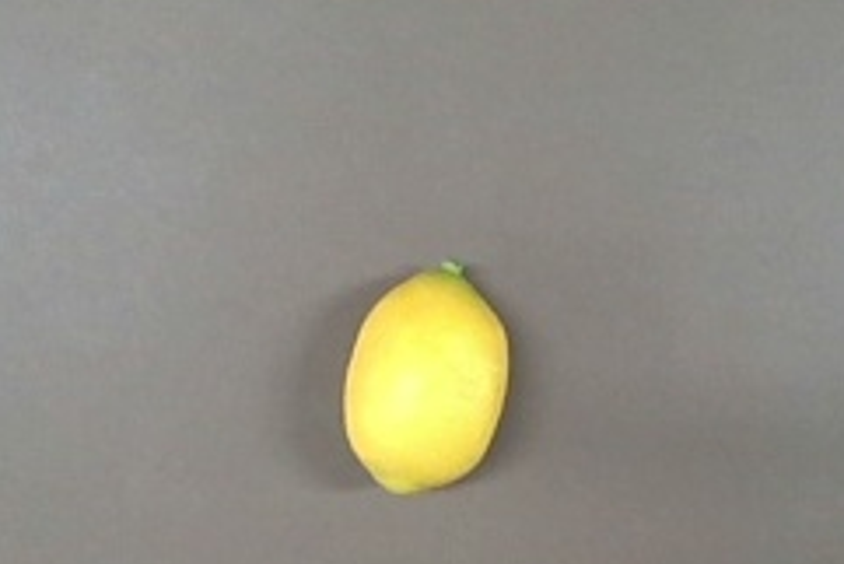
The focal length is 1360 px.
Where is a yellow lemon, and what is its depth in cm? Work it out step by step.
Pixel: (429, 380)
Edges: (408, 496), (446, 264)
Apparent size = sqrt((446 - 408)^2 + (496 - 264)^2) = 235 px
True size ≈ 9.3 cm
Distance = focal length * true size / apparent size = 1360 * 9.3 / 235 = 53.8 cm
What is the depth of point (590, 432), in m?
0.581
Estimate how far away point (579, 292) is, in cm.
57.4
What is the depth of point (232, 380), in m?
0.570
